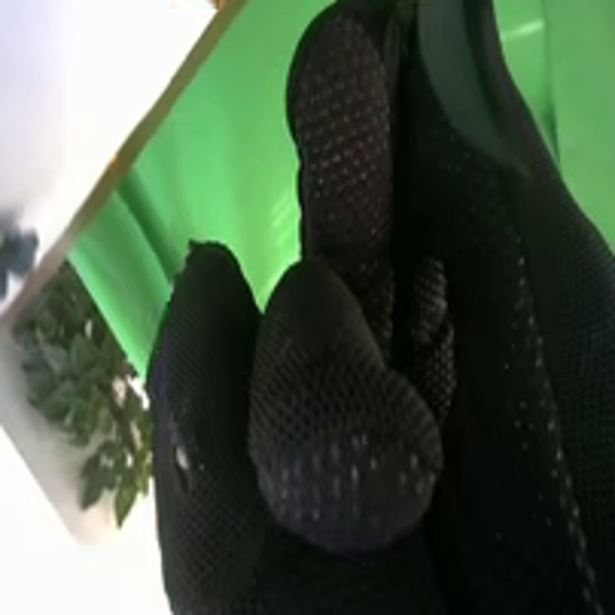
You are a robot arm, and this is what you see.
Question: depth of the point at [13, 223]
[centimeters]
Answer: 27.1 cm

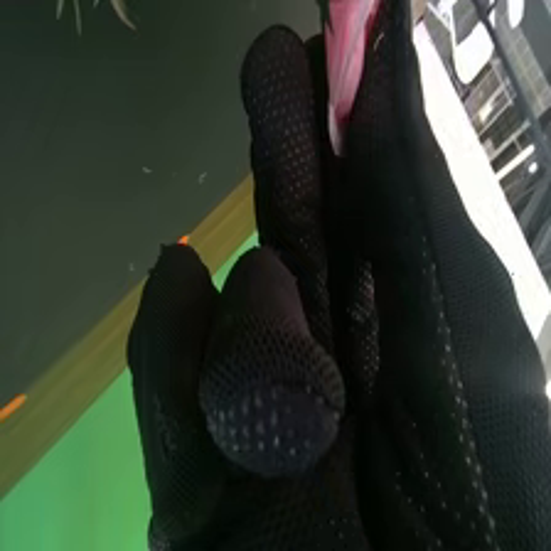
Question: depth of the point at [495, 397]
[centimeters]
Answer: 5.9 cm

